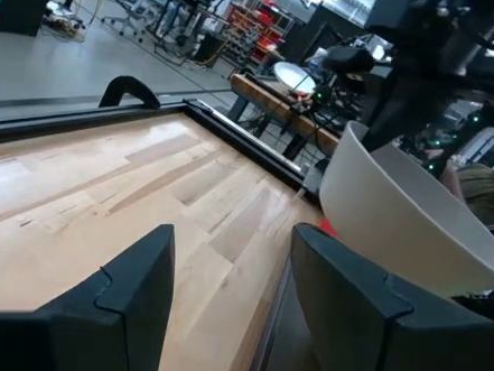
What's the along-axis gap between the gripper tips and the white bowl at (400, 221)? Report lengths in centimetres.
Approx. 11.7 cm.

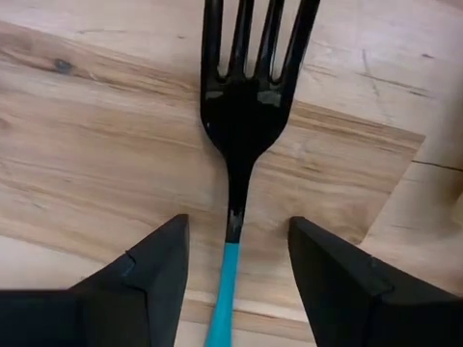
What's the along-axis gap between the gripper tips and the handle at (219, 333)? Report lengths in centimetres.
Approx. 0.6 cm.

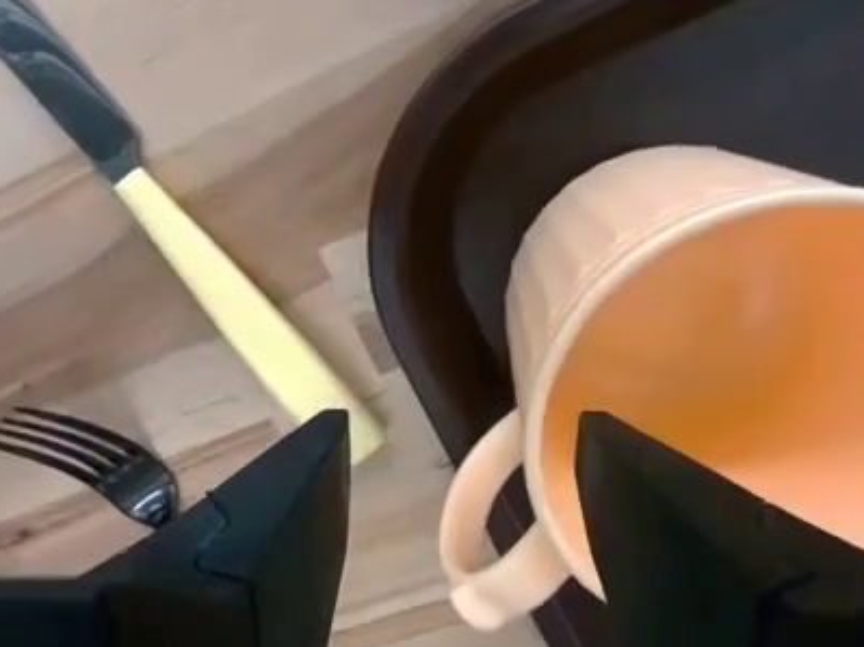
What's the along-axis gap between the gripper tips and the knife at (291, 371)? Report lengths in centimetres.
Approx. 9.7 cm.

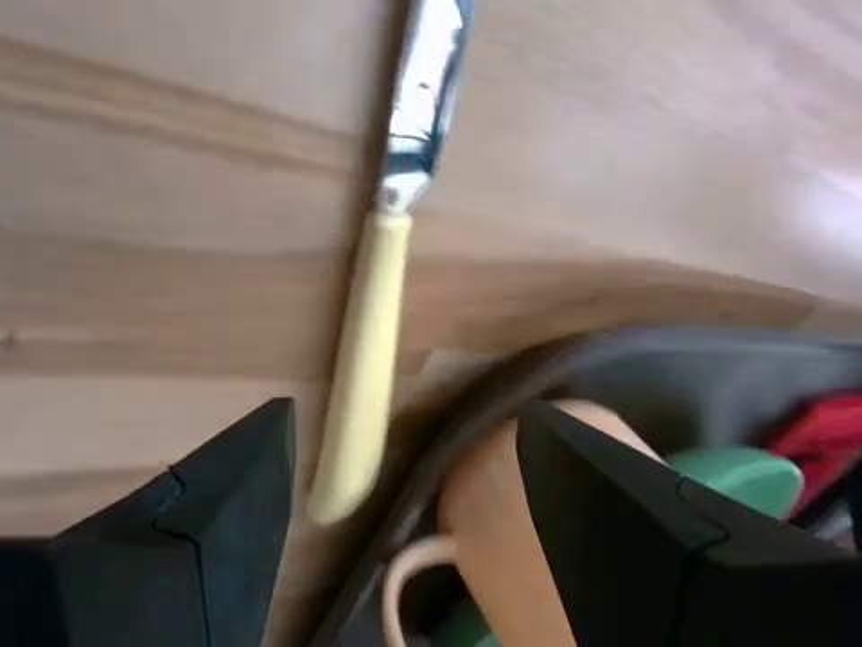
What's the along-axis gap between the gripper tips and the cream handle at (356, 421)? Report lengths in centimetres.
Approx. 4.6 cm.

